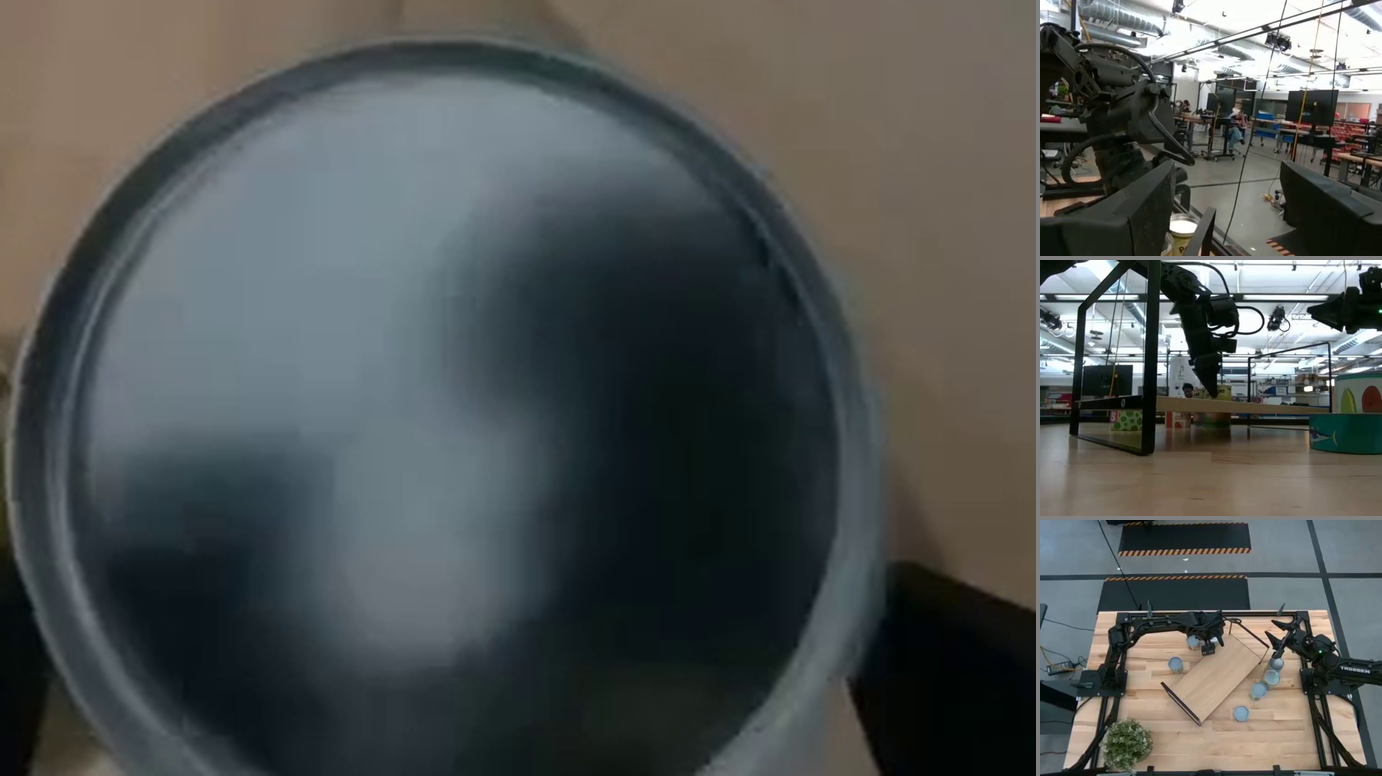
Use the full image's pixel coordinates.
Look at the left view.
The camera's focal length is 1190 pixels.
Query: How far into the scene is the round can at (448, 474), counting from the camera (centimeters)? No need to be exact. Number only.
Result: 9
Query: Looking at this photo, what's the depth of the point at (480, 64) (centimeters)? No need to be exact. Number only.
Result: 9
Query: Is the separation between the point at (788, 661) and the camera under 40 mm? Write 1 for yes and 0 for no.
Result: 0
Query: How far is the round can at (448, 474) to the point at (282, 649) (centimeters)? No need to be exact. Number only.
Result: 2
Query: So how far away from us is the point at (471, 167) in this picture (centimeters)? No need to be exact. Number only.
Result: 9
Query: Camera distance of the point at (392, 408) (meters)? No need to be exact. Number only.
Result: 0.09
